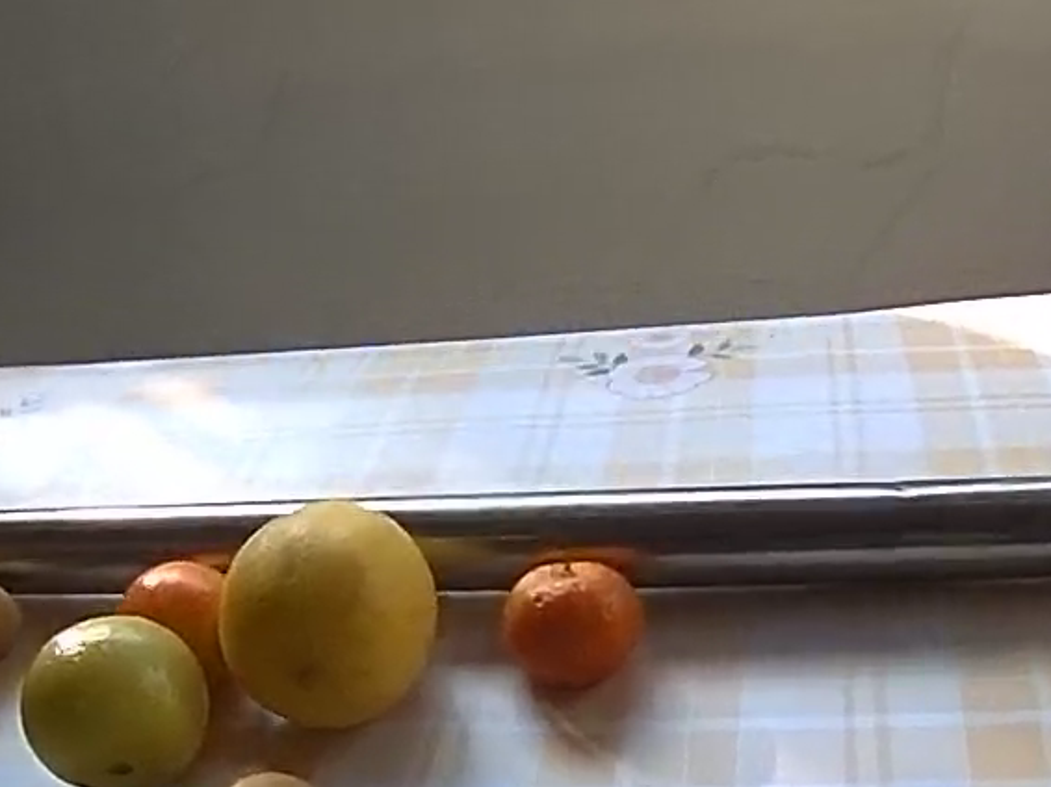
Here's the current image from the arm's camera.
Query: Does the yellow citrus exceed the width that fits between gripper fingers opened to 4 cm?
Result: Yes
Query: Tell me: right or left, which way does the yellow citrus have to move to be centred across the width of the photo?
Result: Right
